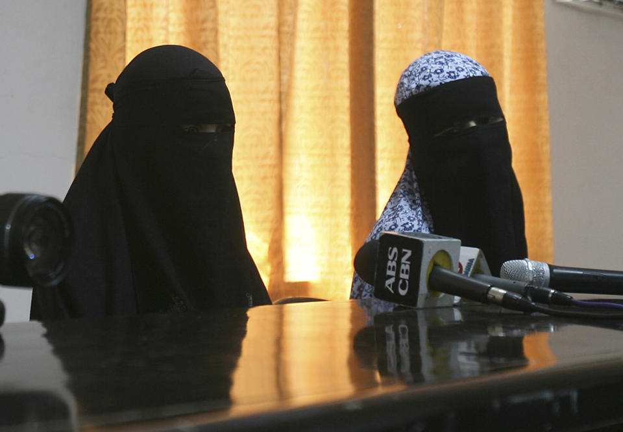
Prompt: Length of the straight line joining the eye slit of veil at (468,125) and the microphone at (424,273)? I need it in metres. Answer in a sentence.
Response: The direct distance between the eye slit of veil at (468,125) and the microphone at (424,273) works out to 0.6 m.

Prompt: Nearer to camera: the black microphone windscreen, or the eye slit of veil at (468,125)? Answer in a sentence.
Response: Weighing the black microphone windscreen against the eye slit of veil at (468,125) for camera distance, the nearer is the black microphone windscreen.

